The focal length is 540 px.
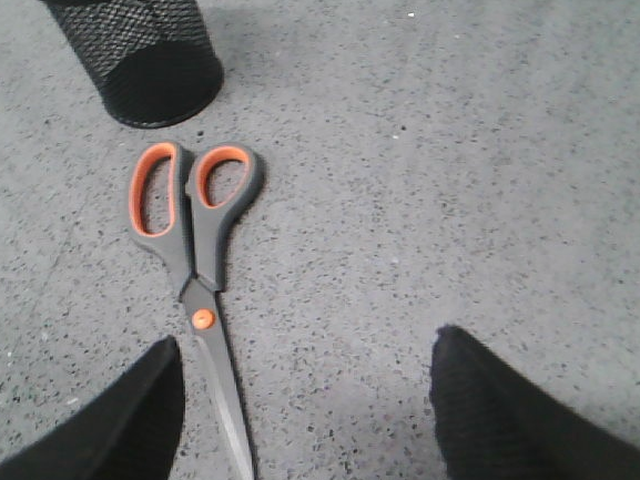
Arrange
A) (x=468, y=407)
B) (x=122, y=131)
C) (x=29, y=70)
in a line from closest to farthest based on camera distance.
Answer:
(x=468, y=407)
(x=122, y=131)
(x=29, y=70)

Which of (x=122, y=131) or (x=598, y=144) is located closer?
(x=598, y=144)

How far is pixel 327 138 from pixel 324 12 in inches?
4.83

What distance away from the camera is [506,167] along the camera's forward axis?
29.6cm

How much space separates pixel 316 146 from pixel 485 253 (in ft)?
0.381

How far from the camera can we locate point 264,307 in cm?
26.9

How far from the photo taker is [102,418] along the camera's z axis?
0.082m

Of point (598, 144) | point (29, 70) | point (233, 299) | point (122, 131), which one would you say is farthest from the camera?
point (29, 70)

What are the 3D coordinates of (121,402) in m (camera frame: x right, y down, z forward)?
(-0.031, 0.026, 0.086)

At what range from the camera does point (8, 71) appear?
399mm

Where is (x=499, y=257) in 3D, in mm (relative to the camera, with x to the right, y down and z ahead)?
(88, 9, 268)

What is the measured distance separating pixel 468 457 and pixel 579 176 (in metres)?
0.231

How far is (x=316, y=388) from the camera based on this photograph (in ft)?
0.803

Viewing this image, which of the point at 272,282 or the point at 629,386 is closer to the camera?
the point at 629,386

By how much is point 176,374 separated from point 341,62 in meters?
0.296

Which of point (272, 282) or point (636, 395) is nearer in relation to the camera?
point (636, 395)

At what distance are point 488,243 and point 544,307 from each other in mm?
40

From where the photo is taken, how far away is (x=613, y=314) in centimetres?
24.6

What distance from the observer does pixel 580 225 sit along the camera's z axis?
272 mm

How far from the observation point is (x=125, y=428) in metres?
0.080

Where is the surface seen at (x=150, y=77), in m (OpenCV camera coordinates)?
(-0.101, -0.097, 0.321)

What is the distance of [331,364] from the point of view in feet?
0.819

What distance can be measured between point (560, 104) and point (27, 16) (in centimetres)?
40.9
